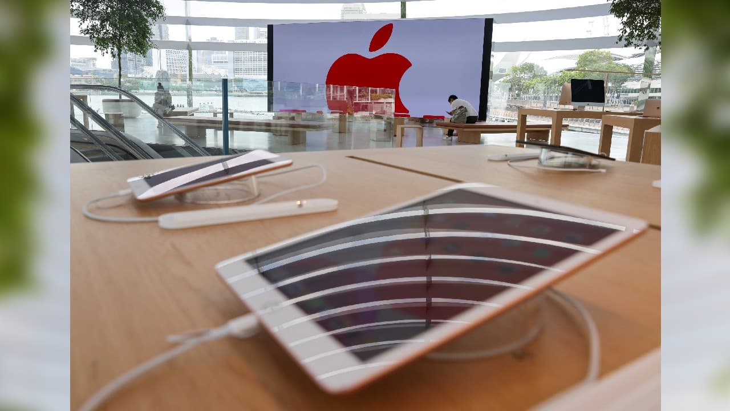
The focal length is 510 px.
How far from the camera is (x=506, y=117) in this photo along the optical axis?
9.22m

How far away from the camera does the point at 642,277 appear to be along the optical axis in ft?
1.34

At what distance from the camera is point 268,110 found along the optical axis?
11.1 ft

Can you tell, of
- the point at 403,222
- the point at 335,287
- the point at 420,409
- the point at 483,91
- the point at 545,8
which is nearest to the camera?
the point at 420,409

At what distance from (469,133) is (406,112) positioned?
7.73 ft

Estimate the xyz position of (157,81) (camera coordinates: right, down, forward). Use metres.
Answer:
(-1.30, -0.77, 3.20)

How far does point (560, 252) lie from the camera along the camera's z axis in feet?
1.01

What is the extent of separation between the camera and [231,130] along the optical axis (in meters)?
3.32

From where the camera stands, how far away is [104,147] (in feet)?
10.1

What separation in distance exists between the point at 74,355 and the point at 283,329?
0.39ft

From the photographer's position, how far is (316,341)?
23cm

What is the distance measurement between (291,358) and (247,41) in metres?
12.3

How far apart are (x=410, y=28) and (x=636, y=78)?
3.73 m

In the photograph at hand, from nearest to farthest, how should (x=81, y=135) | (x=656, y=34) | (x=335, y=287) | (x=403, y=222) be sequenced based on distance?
(x=335, y=287)
(x=403, y=222)
(x=81, y=135)
(x=656, y=34)

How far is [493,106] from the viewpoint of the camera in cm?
913

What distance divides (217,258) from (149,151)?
3.10 metres

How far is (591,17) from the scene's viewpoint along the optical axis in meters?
9.70

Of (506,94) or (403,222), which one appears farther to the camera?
(506,94)

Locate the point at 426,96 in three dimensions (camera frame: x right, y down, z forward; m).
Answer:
(1.05, -1.86, 8.72)

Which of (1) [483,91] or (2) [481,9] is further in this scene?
(2) [481,9]

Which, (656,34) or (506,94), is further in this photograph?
(506,94)

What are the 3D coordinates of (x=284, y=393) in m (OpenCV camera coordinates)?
(-0.04, 0.09, 0.24)

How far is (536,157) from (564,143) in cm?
709
